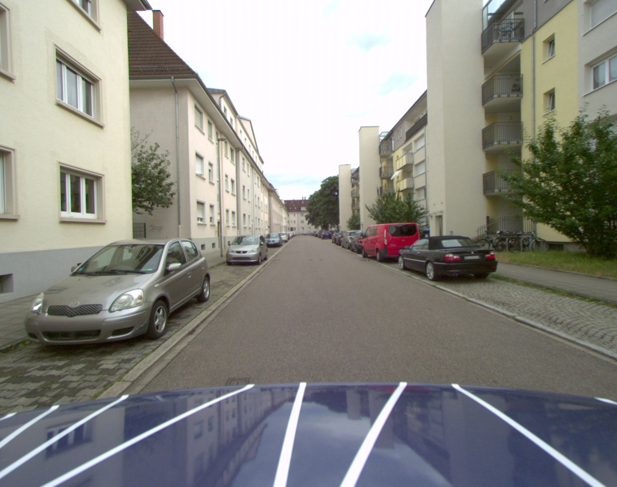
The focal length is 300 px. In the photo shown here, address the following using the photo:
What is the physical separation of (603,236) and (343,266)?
9417 millimetres

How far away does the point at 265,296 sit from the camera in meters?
7.87

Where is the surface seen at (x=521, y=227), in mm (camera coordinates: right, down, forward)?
(13918, -1088, 19642)

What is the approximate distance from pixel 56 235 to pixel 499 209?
74.3 ft

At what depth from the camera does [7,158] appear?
6260 mm

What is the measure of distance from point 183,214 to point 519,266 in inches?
645

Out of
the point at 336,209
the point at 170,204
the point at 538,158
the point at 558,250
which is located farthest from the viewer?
the point at 336,209

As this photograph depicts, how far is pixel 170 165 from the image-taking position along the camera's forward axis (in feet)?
55.7

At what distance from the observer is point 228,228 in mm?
25901

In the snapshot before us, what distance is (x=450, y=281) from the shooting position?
9.59 meters

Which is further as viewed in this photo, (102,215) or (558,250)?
(558,250)

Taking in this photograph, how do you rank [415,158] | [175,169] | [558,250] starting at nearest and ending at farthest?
[558,250] → [175,169] → [415,158]

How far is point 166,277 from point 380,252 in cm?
1132

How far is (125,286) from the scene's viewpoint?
4401 mm

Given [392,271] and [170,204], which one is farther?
[170,204]

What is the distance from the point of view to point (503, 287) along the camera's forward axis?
8.44m

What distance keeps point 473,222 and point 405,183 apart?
17.1 meters

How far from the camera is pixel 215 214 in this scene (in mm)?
22132

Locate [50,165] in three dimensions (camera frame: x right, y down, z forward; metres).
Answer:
(-6.53, -1.98, 7.34)

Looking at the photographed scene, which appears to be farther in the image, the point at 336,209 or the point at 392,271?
the point at 336,209

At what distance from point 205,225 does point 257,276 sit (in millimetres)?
9808

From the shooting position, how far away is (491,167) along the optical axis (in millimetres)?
20351

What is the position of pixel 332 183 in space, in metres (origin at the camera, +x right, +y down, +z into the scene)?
(6.24, -16.05, 79.54)
